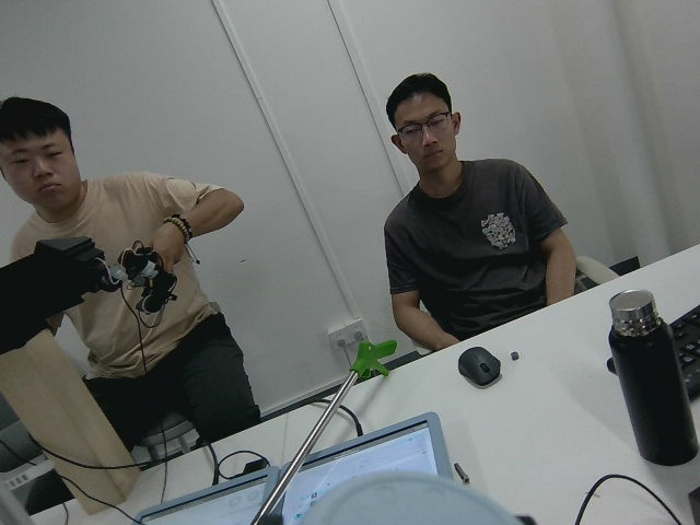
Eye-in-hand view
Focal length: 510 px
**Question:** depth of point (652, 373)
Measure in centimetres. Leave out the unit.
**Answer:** 59.4

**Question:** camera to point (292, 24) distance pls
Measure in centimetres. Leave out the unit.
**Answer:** 202.1

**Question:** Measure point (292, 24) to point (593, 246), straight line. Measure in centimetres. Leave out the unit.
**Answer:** 166.7

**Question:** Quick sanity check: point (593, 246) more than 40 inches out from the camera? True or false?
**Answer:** true

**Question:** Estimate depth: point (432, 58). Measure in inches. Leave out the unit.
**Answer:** 82.9

